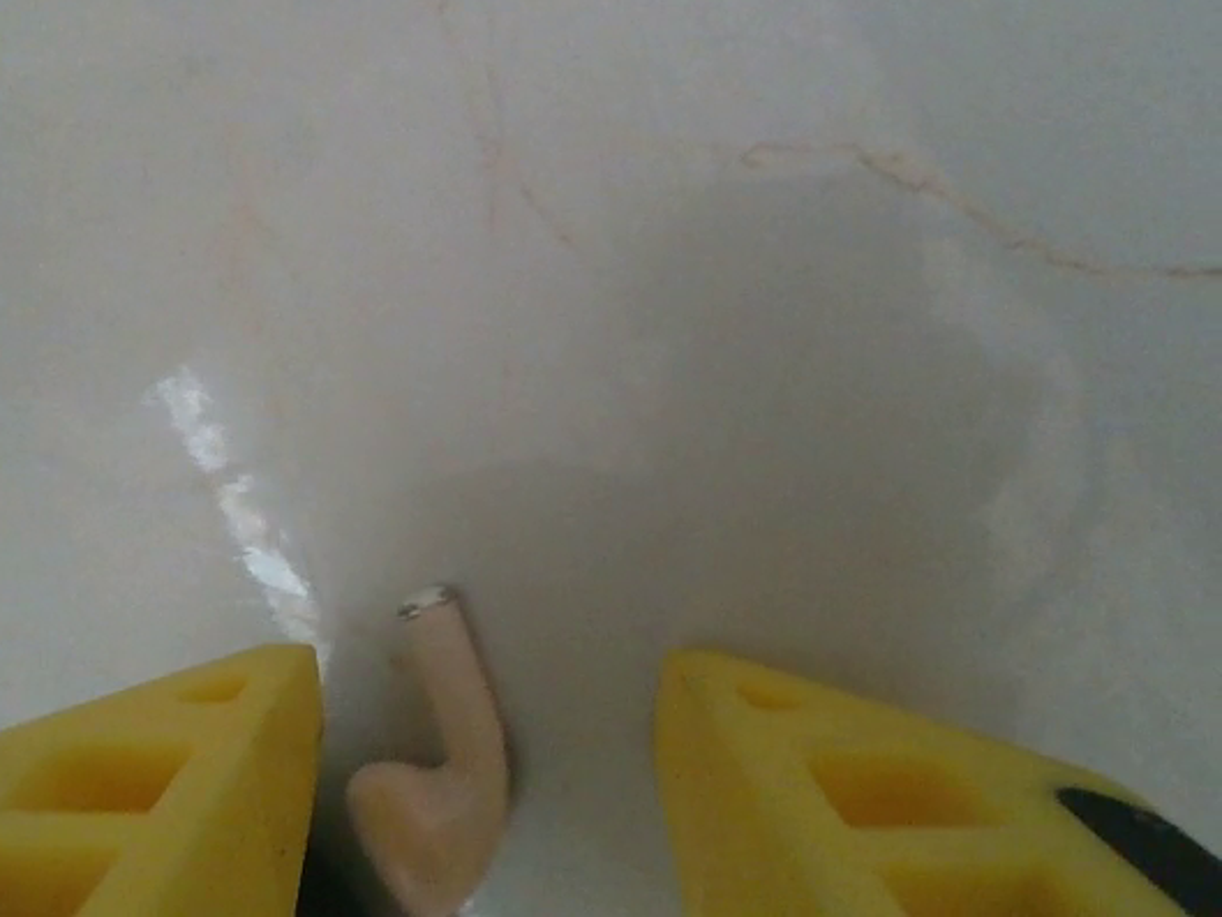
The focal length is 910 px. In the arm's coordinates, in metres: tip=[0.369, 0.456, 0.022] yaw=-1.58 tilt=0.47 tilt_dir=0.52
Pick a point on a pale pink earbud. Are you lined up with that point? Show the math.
Pale pink earbud: at (437, 779)
Spot straight below the gripper: (496, 679)
Offset right in the picture: about -0.005 m
Offset up in the picture: about -0.011 m
Picture right, in the arm's axes = (cos(yaw), sin(yaw)) = (cos(-1.58), sin(-1.58)) = (-0.009, -1.000)
Picture up, in the arm's axes = (-sin(yaw), cos(yaw)) = (1.000, -0.009)
Move = offset right * picture right + offset up * picture up = -0.005 * (-0.009, -1.000) + (-0.011) * (1.000, -0.009) = (-0.011, 0.005) m
Target = tip + move = (0.369, 0.456) + (-0.011, 0.005) = (0.358, 0.461) m
Distance to move = sqrt((-0.011)^2 + 0.005^2) = 0.012 m
Lined up (within 0.02 m)? 0.012 < 0.02, so yes
